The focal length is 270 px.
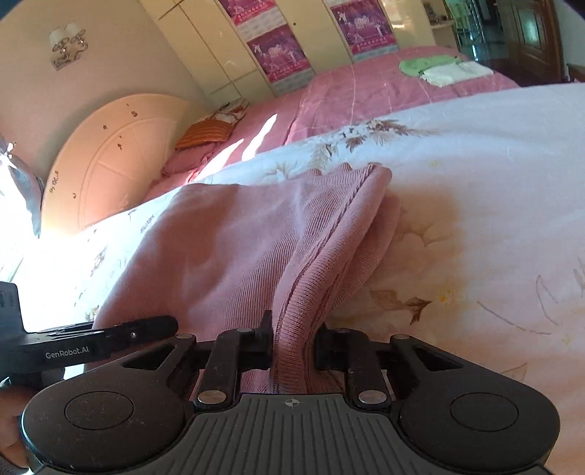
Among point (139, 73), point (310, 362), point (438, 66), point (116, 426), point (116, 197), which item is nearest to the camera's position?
point (116, 426)

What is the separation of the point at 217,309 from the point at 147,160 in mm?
1691

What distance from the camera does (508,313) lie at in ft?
0.372

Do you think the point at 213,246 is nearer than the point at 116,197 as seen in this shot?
Yes

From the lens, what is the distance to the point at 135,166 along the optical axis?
138.4 cm

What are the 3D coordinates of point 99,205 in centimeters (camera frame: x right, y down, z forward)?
(-99.9, -25.8, 114.8)

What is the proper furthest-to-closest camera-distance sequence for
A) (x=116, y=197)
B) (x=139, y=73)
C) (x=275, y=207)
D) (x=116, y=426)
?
(x=139, y=73) → (x=116, y=197) → (x=275, y=207) → (x=116, y=426)

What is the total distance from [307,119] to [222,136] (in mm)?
748

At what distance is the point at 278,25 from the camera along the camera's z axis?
1587 millimetres

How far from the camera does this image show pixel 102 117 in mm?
1154

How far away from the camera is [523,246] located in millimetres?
127

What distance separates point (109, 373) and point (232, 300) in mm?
105

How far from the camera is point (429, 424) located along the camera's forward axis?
0.150ft

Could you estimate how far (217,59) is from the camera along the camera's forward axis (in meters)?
1.848

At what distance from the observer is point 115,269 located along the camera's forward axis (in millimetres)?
389

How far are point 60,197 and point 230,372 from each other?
1.418m

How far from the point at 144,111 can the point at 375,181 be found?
1902 millimetres

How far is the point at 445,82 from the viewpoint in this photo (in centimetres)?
75.5

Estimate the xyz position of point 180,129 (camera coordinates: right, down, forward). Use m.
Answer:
(-0.834, -0.929, 1.759)

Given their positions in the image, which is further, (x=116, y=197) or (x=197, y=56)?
(x=197, y=56)

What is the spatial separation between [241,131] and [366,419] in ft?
5.611

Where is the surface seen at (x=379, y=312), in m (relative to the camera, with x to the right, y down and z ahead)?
(0.051, 0.034, 0.156)

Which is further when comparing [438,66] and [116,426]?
[438,66]
